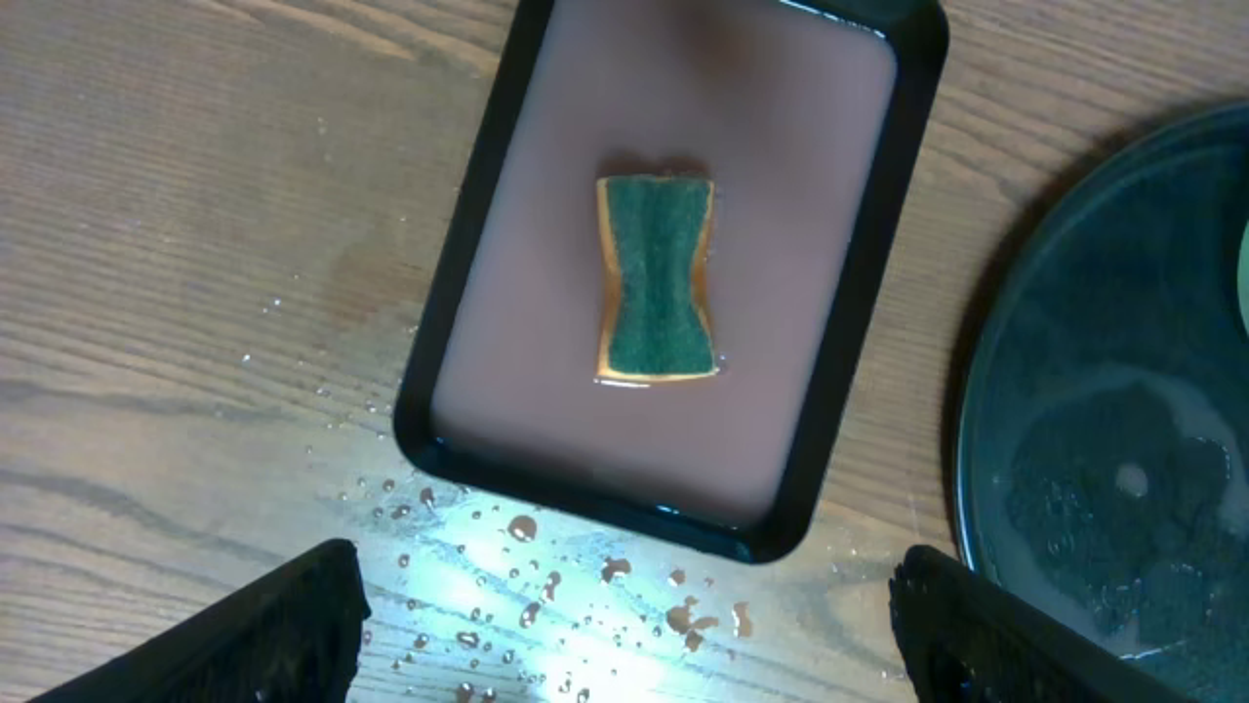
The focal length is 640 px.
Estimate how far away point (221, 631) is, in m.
0.065
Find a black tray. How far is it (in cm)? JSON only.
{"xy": [783, 528], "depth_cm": 31.5}
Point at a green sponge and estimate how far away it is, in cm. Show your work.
Location: (656, 350)
Opposite edges: (657, 176), (657, 381)
Size in pixels = 381 - 176 = 205 px
Physical size ≈ 9.2 cm
Distance = focal length * physical size / size in pixels = 640 * 9.2 / 205 = 28.7 cm
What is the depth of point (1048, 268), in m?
0.323
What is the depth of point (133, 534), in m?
0.297
